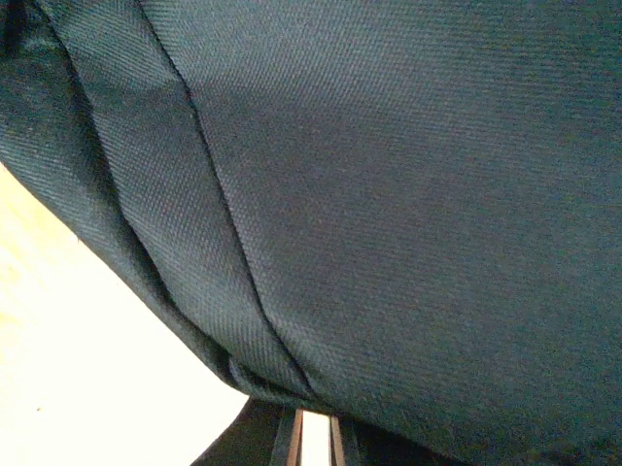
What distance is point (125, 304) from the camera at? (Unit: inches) approximately 6.5 in
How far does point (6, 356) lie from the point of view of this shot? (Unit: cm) approximately 17.5 cm
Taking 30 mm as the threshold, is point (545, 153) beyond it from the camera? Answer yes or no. yes
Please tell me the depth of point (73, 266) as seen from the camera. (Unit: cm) approximately 17.4 cm
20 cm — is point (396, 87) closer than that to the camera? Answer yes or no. yes
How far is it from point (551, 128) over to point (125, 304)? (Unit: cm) approximately 16.7 cm
